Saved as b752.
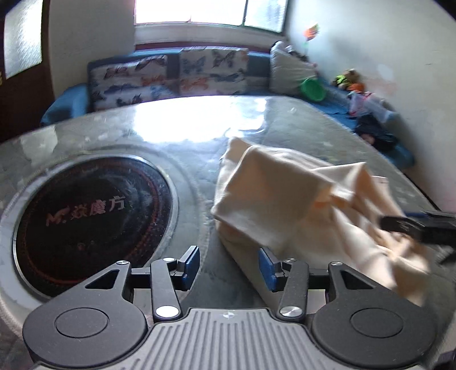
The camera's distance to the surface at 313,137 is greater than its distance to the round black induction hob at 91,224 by 207 mm.
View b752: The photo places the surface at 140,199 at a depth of 234 mm.
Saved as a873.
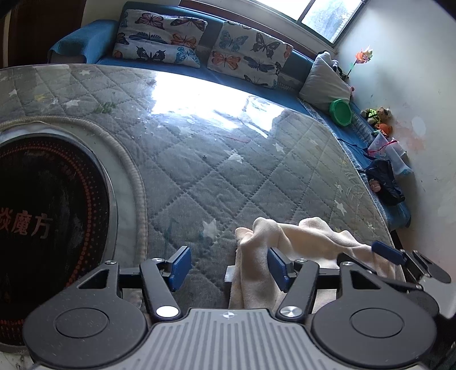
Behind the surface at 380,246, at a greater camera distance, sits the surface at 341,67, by 1831 mm.
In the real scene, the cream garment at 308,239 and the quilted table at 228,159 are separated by 140 mm, point to point.
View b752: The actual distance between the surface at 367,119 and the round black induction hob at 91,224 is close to 1749 mm.
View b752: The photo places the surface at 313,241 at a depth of 180 mm.
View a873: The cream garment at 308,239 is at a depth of 194 mm.
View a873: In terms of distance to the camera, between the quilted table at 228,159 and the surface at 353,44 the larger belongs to the surface at 353,44.
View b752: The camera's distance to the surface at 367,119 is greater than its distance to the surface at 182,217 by 1067 mm.
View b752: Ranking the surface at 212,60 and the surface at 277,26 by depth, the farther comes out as the surface at 277,26.
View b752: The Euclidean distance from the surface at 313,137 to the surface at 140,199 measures 351 mm.
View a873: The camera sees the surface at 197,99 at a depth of 328 mm.
